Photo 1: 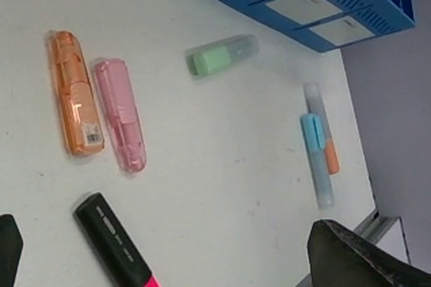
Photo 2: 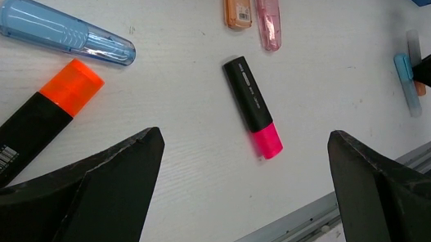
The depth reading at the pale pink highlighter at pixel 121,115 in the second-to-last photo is 38.9 centimetres.
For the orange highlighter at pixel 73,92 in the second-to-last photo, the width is 2.5 centimetres.
